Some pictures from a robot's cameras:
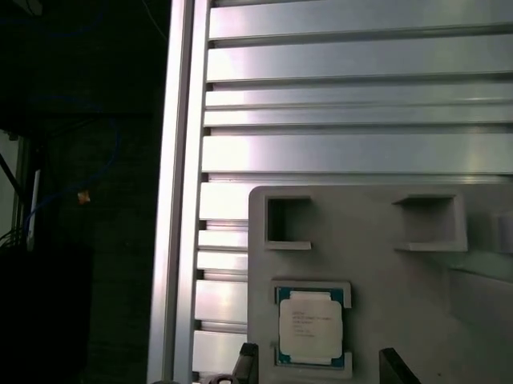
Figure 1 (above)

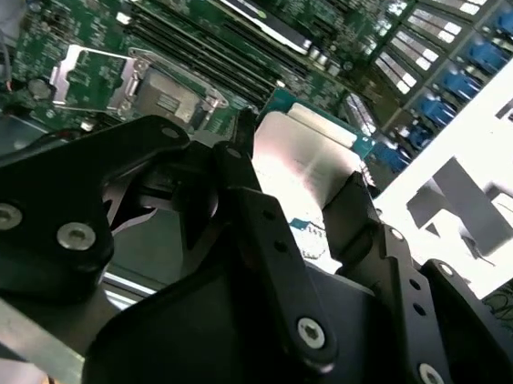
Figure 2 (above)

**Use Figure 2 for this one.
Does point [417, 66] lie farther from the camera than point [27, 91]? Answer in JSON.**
{"result": false}

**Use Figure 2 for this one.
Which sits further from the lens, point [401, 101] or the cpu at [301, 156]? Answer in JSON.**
{"result": "point [401, 101]"}

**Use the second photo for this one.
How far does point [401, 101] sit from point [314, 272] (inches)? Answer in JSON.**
{"result_in": 7.7}

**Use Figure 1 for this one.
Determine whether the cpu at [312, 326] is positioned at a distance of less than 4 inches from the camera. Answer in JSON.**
{"result": false}

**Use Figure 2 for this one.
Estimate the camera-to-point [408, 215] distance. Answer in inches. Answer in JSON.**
{"result_in": 17.1}

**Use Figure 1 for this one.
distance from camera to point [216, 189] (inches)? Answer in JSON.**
{"result_in": 9.9}

